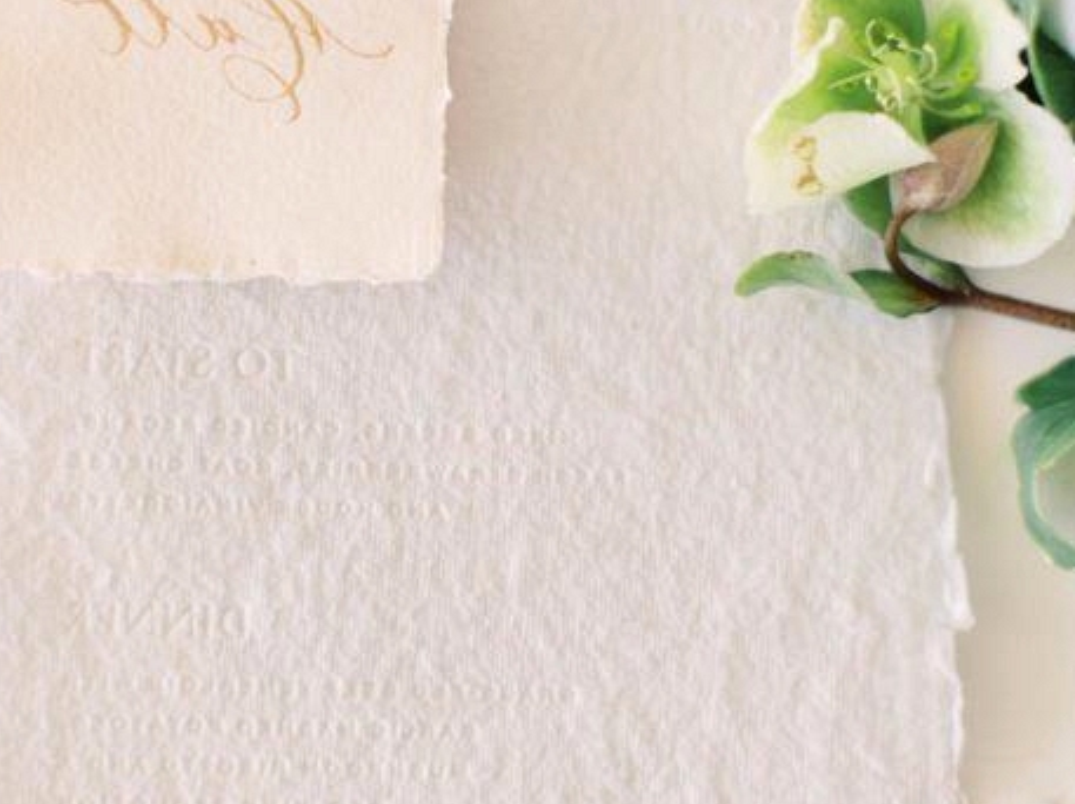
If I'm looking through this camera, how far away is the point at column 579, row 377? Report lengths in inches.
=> 13.6
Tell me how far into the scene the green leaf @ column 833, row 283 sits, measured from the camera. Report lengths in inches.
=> 13.1
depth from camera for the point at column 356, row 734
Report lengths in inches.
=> 13.4
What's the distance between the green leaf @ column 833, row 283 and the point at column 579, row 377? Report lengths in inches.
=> 1.3
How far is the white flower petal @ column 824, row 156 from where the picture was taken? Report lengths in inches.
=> 12.9
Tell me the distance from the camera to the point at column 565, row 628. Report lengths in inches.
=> 13.5
